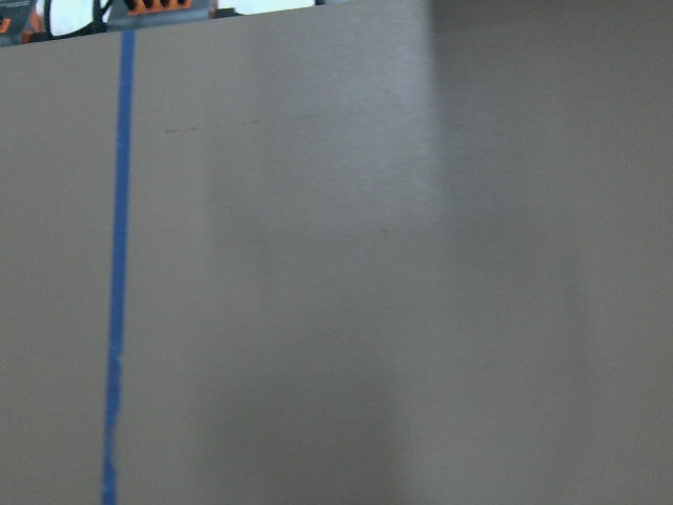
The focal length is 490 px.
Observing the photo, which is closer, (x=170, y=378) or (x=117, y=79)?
(x=170, y=378)

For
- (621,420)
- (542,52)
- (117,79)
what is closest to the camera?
(621,420)

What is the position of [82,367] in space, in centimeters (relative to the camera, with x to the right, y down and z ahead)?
(-16.6, 7.6, 31.7)

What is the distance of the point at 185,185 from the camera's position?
1.071 ft

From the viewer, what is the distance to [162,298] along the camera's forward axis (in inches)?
12.49

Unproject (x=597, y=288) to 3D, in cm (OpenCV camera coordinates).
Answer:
(15.5, 2.3, 28.9)

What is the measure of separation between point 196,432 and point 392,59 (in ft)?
0.891

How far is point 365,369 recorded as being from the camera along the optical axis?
0.975 feet

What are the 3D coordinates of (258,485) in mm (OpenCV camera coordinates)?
(-48, 142, 295)

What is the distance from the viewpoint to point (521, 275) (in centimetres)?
29.5

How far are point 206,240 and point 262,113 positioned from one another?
0.093 m

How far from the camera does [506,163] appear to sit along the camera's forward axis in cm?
30.5

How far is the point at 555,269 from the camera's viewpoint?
29.3 centimetres

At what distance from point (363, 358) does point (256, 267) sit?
8.9 centimetres

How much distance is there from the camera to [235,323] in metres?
0.310

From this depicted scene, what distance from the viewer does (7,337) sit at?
0.325 meters

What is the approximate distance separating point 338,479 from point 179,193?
0.683ft

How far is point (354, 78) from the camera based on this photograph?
0.324 m

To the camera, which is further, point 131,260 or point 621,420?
point 131,260

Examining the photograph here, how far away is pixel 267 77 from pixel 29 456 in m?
0.293

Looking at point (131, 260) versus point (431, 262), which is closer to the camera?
point (431, 262)

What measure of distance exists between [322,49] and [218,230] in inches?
5.54

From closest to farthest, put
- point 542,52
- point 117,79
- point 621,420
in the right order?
point 621,420 < point 542,52 < point 117,79
